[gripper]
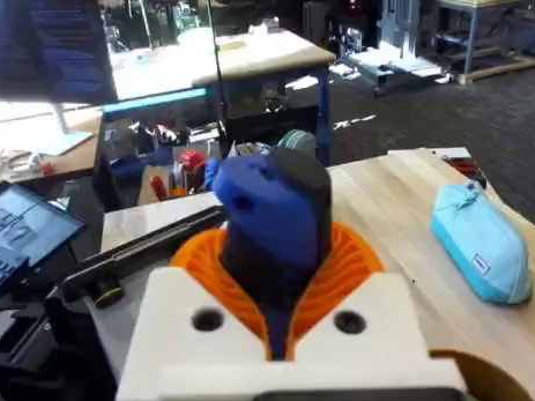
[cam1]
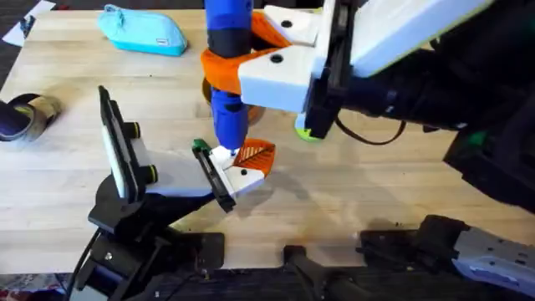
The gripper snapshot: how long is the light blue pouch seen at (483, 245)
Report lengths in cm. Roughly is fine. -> 23
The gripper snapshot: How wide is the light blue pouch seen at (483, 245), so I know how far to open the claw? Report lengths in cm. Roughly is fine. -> 11
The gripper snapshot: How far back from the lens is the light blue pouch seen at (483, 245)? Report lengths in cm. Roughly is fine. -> 63
